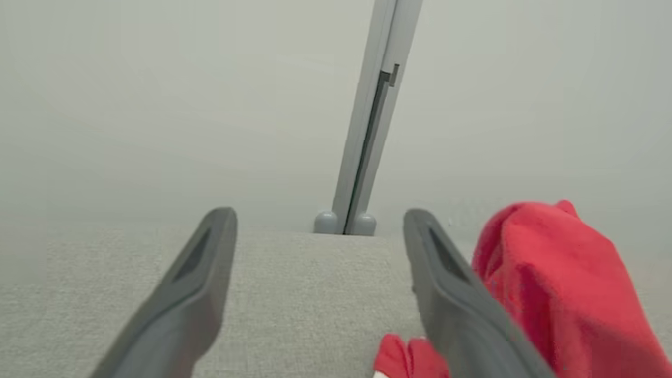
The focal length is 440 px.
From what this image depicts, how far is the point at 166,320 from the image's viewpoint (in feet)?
0.232

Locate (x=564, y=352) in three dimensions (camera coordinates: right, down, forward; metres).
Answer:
(0.086, 0.062, 0.164)

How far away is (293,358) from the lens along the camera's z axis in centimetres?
28.9

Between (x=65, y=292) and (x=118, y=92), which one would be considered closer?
(x=65, y=292)

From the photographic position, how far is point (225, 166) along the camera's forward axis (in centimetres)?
69.4

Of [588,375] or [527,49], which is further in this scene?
[527,49]

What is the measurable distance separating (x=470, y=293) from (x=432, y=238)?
0.059ft

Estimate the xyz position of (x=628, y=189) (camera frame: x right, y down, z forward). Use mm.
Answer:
(573, 0, 855)

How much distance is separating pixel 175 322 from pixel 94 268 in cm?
31.8

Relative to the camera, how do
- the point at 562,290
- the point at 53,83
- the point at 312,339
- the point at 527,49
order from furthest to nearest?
the point at 527,49
the point at 53,83
the point at 312,339
the point at 562,290

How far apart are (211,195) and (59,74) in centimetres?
27.0

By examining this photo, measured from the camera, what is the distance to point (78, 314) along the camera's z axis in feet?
0.956

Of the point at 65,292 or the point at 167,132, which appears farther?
the point at 167,132

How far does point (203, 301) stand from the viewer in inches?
3.02

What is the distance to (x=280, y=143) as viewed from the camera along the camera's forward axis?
692 mm

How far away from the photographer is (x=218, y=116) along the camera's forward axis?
0.657 m

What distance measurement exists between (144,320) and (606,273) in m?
0.170

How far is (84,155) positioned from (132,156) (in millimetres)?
68

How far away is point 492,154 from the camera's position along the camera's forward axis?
77.6 centimetres

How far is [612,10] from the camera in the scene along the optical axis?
2.261ft

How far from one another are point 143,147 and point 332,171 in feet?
0.972

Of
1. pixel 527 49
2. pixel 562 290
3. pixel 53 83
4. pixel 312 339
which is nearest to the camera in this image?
pixel 562 290

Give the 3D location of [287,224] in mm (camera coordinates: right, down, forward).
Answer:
(-84, 63, 762)
